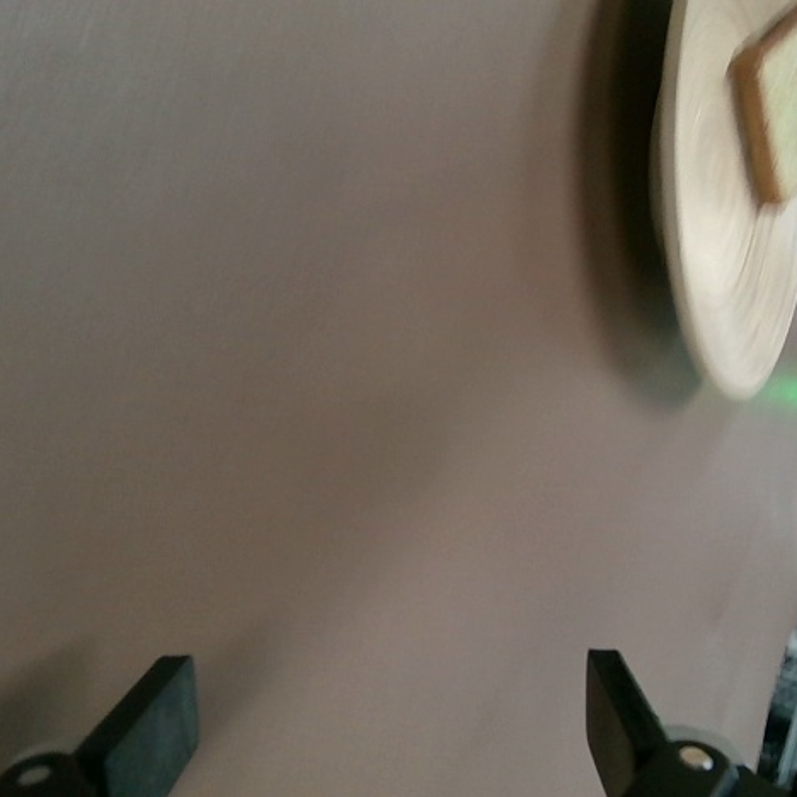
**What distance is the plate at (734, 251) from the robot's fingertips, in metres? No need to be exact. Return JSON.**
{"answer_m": 0.41}

